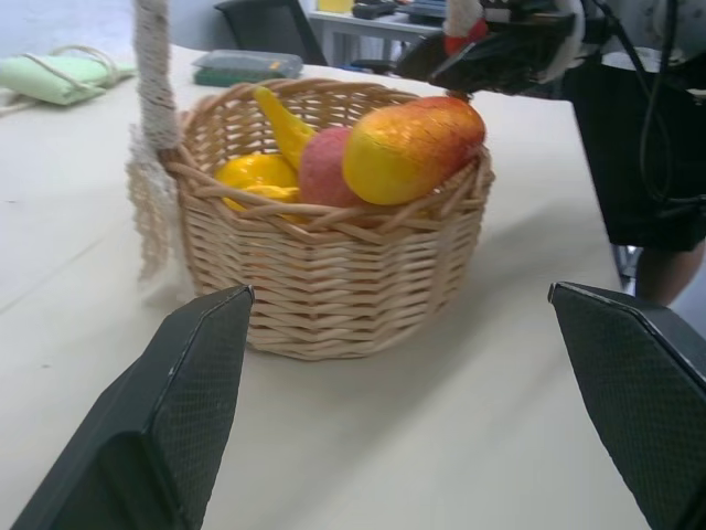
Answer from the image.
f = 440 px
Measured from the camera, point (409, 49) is 0.308 metres away.
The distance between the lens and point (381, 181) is 0.201 metres.
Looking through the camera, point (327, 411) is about 0.222 metres away.
